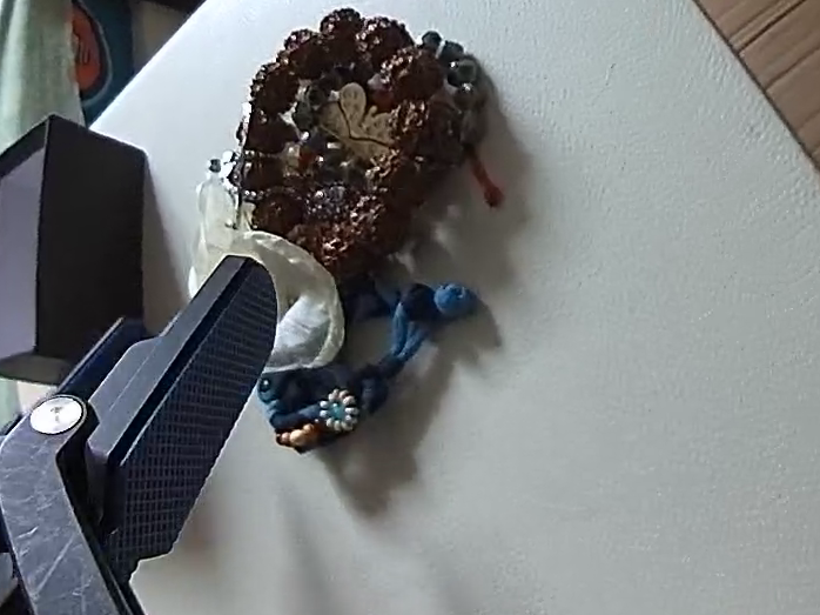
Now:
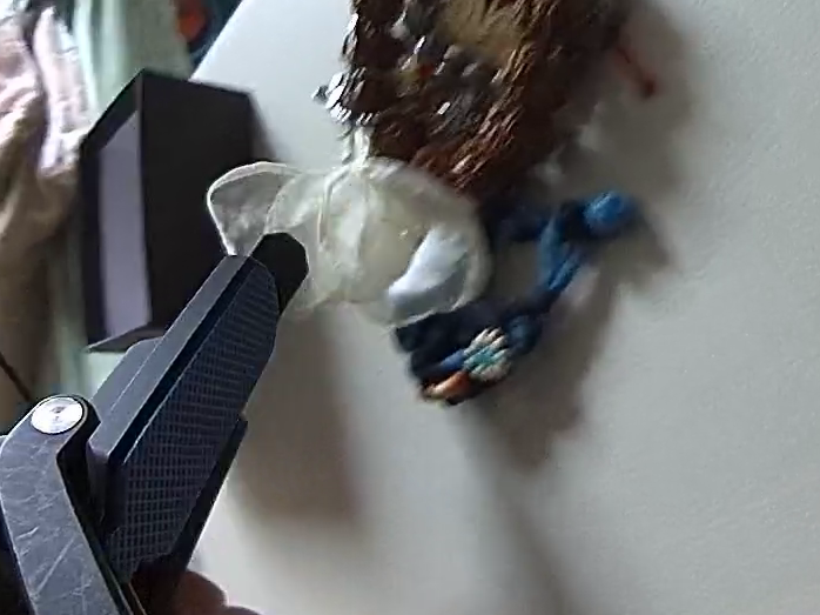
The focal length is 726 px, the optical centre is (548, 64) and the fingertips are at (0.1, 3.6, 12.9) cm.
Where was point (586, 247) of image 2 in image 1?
[429, 327]
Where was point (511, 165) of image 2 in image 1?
[371, 251]
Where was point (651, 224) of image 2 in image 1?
[489, 312]
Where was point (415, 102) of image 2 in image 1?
[296, 185]
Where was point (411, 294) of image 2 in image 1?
[280, 350]
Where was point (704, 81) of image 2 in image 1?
[543, 199]
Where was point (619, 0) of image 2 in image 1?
[478, 122]
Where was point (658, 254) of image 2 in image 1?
[492, 339]
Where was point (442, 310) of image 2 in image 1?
[301, 368]
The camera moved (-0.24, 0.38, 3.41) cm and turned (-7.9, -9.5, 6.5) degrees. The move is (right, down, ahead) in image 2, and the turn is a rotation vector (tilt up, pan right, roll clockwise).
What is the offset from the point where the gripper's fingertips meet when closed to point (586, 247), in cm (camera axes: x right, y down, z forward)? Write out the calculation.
Match in image 1: (429, 327)
Lens distortion: too large to triangulate
Depth ≈ 18.8 cm
Right of the camera ≈ 1.0 cm
Down from the camera ≈ 4.9 cm
From the fingertips = (right, down, depth) - fingertips = (1.0, 4.9, 18.8) - (0.1, 3.6, 12.9) = (0.9, 1.3, 5.9) cm
Is that point where the fingertips would close? no
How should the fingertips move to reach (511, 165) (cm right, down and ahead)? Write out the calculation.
Match in image 1: (371, 251)
Lens distortion: too large to triangulate
Depth ≈ 19.3 cm
Right of the camera = (x - centre x) · depth / focal length = (511 - 548) · 19.3 / 726 = -1.0 cm
Down from the camera = (y - centre y) · depth / focal length = (165 - 64) · 19.3 / 726 = 2.7 cm
From the fingertips = (right, down, depth) - fingertips = (-1.0, 2.7, 19.3) - (0.1, 3.6, 12.9) = (-1.1, -0.9, 6.4) cm
Is that point where the fingertips would close? no
